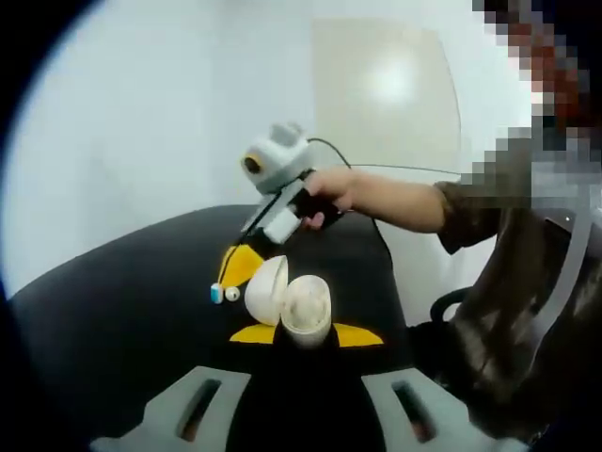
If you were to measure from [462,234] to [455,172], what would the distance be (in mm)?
515

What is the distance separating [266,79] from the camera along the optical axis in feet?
2.122

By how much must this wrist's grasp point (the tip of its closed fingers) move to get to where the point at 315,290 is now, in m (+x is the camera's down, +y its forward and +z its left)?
(-0.017, -0.017, -0.007)

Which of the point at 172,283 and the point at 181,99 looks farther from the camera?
the point at 181,99

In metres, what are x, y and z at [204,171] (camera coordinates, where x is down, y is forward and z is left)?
(-0.267, 0.793, 0.465)

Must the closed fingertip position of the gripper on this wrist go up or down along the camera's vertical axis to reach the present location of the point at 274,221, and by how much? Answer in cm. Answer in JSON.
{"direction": "up", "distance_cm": 5.8}

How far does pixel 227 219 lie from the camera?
1.673 ft

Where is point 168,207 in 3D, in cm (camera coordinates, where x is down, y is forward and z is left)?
(-8.7, 61.9, 52.2)

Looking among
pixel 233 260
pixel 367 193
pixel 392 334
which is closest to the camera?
pixel 392 334

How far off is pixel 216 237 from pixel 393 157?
639 mm

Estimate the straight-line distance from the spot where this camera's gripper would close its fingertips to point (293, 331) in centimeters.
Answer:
3.3

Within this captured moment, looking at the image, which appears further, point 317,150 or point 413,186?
point 317,150

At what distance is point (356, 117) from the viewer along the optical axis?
2.080 ft

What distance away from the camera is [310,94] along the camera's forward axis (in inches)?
25.15

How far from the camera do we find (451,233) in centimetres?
27.9

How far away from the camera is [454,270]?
0.686m

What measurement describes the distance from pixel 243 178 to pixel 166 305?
2.423 feet

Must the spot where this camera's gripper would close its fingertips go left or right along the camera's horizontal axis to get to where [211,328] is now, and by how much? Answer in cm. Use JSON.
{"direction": "left", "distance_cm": 7.2}

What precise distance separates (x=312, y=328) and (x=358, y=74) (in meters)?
0.825

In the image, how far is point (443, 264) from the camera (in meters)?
0.694

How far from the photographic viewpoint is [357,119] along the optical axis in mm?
635

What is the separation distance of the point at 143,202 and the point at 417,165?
0.983 metres

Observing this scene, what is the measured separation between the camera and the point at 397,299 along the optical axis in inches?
6.54

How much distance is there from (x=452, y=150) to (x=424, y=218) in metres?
0.570

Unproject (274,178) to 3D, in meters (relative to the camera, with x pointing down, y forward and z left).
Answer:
(-0.055, 0.204, 0.035)

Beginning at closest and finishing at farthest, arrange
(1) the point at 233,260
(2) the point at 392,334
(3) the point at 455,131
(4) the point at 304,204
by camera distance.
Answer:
(2) the point at 392,334, (1) the point at 233,260, (4) the point at 304,204, (3) the point at 455,131

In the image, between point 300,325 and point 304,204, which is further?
point 304,204
